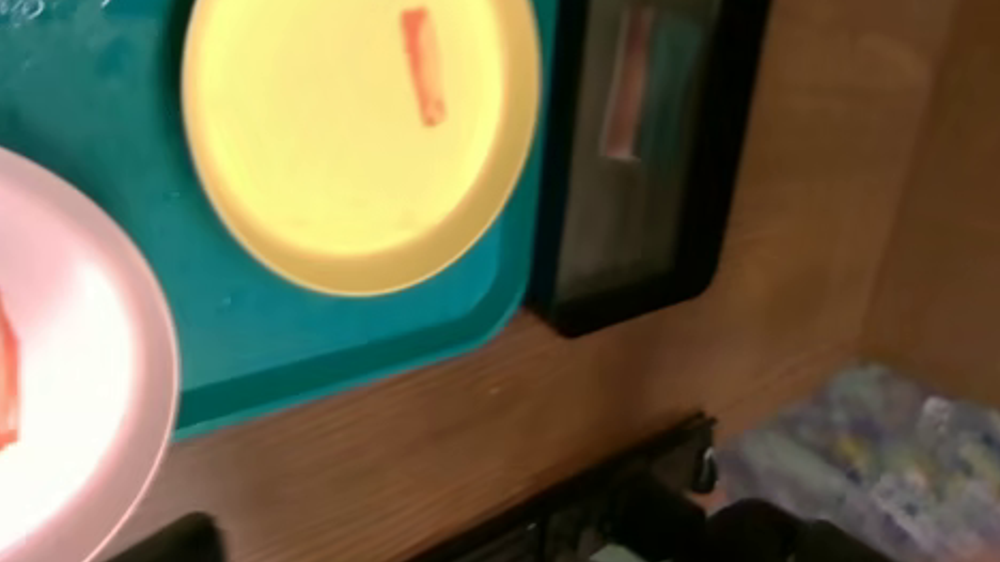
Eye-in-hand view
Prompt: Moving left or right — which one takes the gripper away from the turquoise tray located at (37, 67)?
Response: right

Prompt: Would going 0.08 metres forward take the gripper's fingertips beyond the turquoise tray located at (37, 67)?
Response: no

